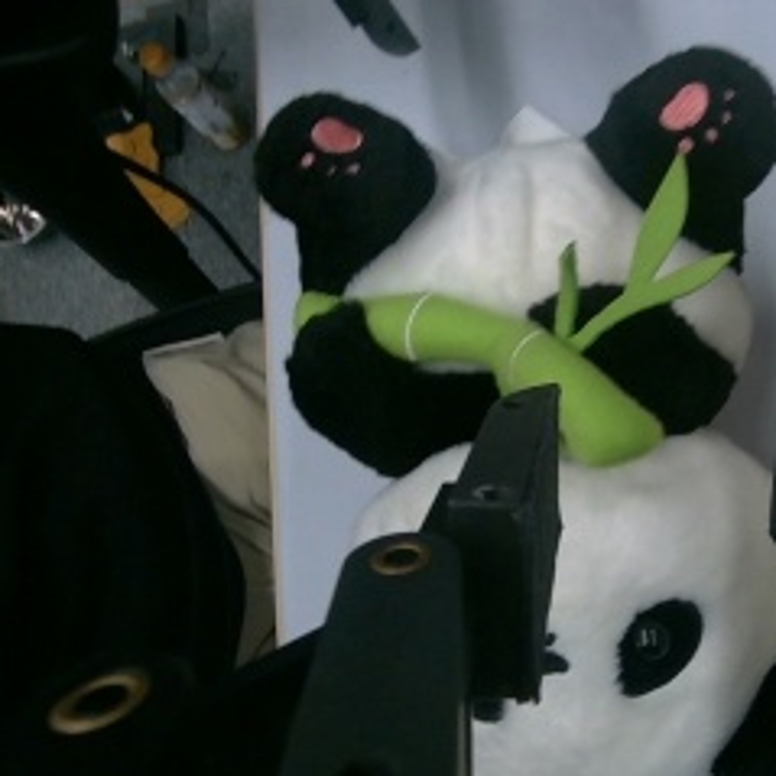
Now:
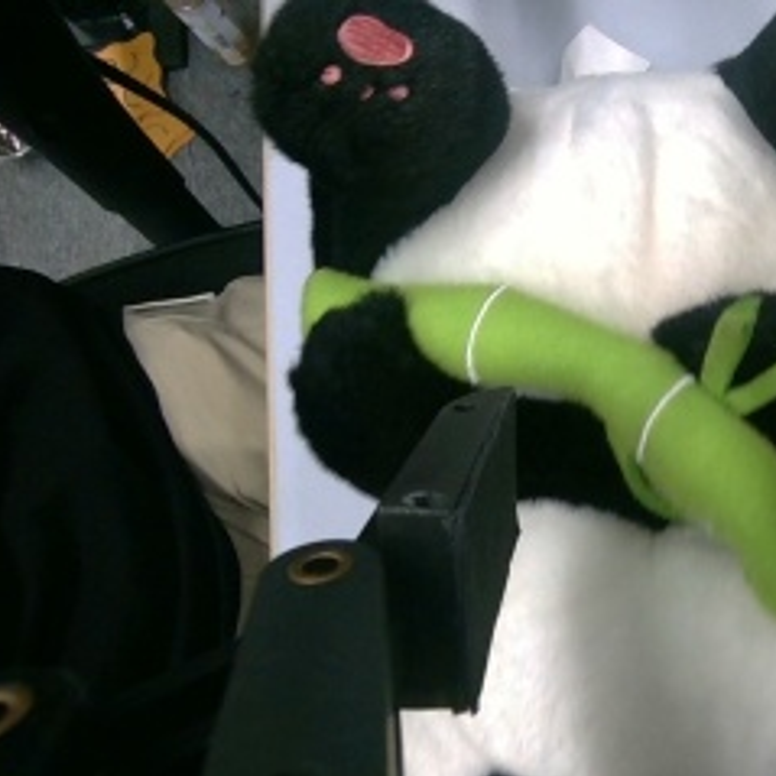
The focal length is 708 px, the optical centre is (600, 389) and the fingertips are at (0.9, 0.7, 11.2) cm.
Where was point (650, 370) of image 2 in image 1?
[520, 331]
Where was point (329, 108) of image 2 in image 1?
[307, 181]
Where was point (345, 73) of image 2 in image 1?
[317, 157]
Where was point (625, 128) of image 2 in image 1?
[512, 182]
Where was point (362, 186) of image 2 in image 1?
[331, 233]
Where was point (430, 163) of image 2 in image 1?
[377, 215]
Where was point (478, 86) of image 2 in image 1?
[407, 162]
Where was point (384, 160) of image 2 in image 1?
[343, 210]
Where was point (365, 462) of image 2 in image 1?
[340, 414]
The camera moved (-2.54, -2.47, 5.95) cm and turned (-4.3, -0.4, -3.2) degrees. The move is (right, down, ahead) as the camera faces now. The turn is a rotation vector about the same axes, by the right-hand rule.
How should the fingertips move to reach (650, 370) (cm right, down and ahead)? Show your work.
Same point in image 1: (520, 331)
Lens distortion: small
With the camera's turn undone = (520, 331) rotated by (4.3, 0.4, 3.2) degrees = (529, 273)
Shift in x = 529 - 650 = -121 px
Pixels from centre = 529 - 600 = -71 px
Depth = (focal length · move right - pixels from centre · move ahead) / shift = (708 · (-2.54) - (-71) · 5.95) / (-121) = (-1798.32 - (-422.45)) / (-121) = -1375.87 / (-121) = 11.4 cm
Right of the camera = (x - centre x) · depth / focal length = (650 - 600) · 11.4 / 708 = 0.8 cm
Down from the camera = (y - centre y) · depth / focal length = (370 - 389) · 11.4 / 708 = -0.3 cm
From the fingertips = (right, down, depth) - fingertips = (0.8, -0.3, 11.4) - (0.9, 0.7, 11.2) = (-0.1, -1.0, 0.2) cm
Between the fingers? yes
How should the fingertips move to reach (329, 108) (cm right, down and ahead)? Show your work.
Same point in image 1: (307, 181)
Lens distortion: small
With the camera's turn undone = (307, 181) rotated by (4.3, 0.4, 3.2) degrees = (319, 106)
Shift in x = 319 - 329 = -10 px
Pixels from centre = 319 - 600 = -281 px
Depth = (focal length · move right - pixels from centre · move ahead) / shift = (708 · (-2.54) - (-281) · 5.95) / (-10) = (-1798.32 - (-1671.95)) / (-10) = -126.37 / (-10) = 12.6 cm
Right of the camera = (x - centre x) · depth / focal length = (329 - 600) · 12.6 / 708 = -4.8 cm
Down from the camera = (y - centre y) · depth / focal length = (108 - 389) · 12.6 / 708 = -5.0 cm
From the fingertips = (right, down, depth) - fingertips = (-4.8, -5.0, 12.6) - (0.9, 0.7, 11.2) = (-5.7, -5.7, 1.4) cm
Between the fingers? no
